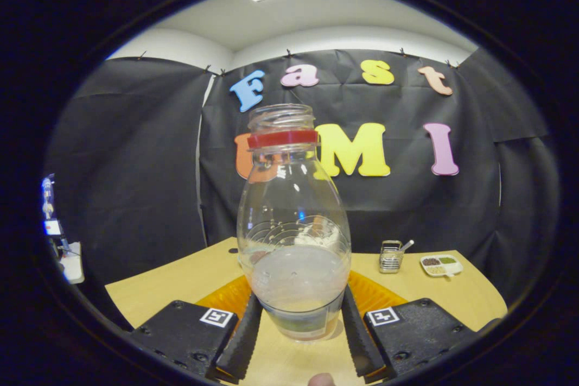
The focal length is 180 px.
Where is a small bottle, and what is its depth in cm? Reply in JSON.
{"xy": [293, 234], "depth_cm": 8.4}
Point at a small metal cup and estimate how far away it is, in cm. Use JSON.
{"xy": [390, 253], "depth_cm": 50.7}
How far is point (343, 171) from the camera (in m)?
0.768
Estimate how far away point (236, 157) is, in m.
0.966
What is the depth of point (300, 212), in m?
0.084
